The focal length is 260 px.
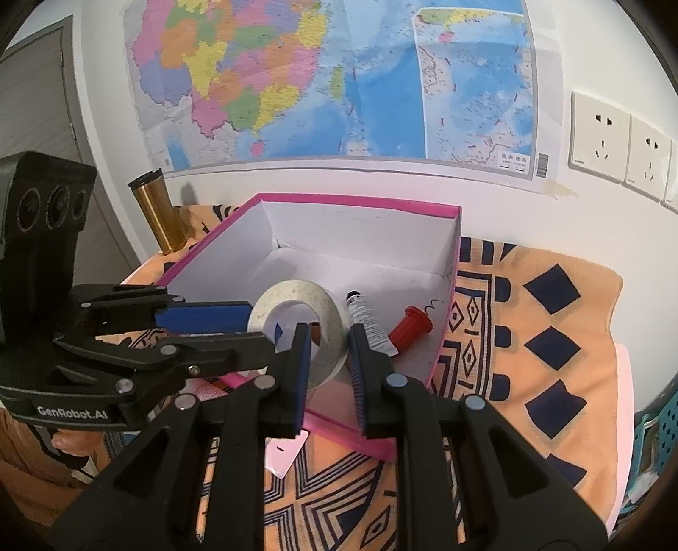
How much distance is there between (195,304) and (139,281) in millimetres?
471

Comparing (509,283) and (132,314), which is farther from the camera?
(509,283)

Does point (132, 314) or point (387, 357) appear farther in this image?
point (132, 314)

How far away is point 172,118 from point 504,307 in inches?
29.07

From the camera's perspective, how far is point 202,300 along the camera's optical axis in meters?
0.32

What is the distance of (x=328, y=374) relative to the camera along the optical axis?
117 mm

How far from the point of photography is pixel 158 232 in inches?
19.80

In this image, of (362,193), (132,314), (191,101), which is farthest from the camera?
(191,101)

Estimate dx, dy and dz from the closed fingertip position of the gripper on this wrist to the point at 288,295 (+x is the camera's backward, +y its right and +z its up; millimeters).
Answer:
(-7, -22, 21)

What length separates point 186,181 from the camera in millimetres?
583

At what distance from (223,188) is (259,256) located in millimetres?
218

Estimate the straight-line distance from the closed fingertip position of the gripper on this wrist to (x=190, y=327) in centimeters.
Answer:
8.1

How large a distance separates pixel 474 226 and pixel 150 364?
34.3cm

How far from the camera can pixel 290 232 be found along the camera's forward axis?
407 millimetres

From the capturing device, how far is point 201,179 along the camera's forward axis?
1.782 ft

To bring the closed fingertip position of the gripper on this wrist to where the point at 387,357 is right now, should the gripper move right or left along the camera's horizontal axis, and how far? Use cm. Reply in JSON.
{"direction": "right", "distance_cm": 2.2}

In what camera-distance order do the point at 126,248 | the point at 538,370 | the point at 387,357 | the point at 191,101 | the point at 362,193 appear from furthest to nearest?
1. the point at 126,248
2. the point at 191,101
3. the point at 362,193
4. the point at 538,370
5. the point at 387,357

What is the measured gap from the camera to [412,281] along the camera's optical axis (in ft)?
1.07

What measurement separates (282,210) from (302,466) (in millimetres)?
334

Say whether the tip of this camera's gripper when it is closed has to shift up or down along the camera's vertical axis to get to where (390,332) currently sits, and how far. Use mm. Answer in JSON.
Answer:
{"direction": "down", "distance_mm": 32}

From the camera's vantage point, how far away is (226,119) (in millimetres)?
393

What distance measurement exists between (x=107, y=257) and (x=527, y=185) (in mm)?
1724

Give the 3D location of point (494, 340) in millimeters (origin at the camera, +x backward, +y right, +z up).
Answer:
(-242, 187, -84)

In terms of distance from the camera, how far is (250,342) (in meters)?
0.11

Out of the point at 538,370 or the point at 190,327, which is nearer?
the point at 190,327

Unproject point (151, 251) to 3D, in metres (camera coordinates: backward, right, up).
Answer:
(-1.188, -0.970, 0.082)

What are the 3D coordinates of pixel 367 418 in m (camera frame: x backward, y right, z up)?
(-0.068, 0.012, -0.045)
